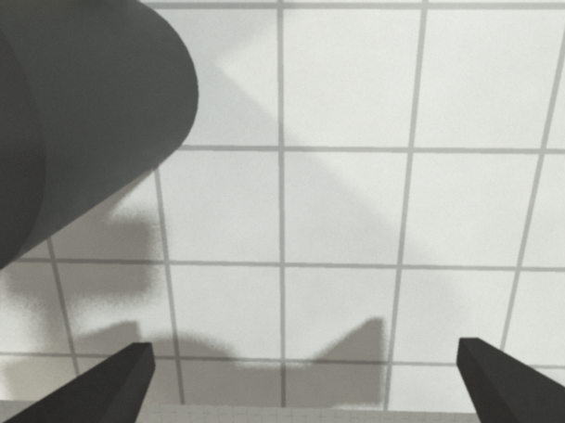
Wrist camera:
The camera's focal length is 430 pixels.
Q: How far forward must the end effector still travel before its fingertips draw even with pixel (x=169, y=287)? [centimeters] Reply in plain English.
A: For the fingertips to be even with pixel (x=169, y=287), the arm must advance 4.1 centimeters.
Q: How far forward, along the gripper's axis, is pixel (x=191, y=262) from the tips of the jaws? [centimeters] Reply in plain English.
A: Moving straight along its axis, the tool tip reaches the level of pixel (x=191, y=262) after 4.1 centimeters.
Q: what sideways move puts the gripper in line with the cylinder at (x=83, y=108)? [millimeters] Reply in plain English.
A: The sideways correction needed to align the end effector with the cylinder at (x=83, y=108) is 36 millimeters left.
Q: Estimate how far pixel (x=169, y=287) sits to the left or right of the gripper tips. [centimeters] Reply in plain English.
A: Measured sideways from the fingers, the position of pixel (x=169, y=287) is 5.1 centimeters left.
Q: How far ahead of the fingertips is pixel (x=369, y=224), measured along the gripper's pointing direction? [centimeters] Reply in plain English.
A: Moving straight along its axis, the tool tip reaches the level of pixel (x=369, y=224) after 3.9 centimeters.
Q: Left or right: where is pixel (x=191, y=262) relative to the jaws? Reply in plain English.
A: In the photo, pixel (x=191, y=262) is found to the left of the gripper.
